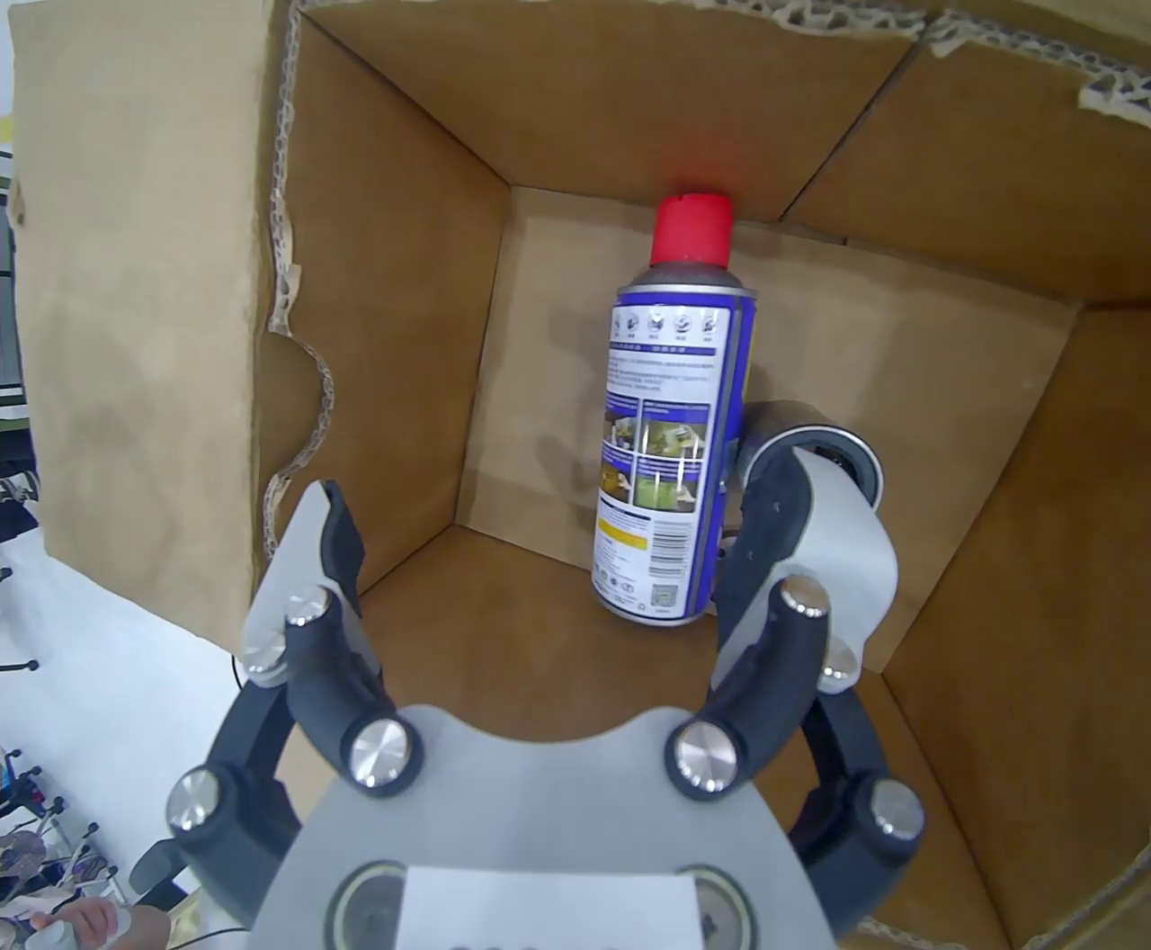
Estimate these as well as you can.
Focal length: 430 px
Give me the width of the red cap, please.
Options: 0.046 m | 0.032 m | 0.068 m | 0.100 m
0.032 m

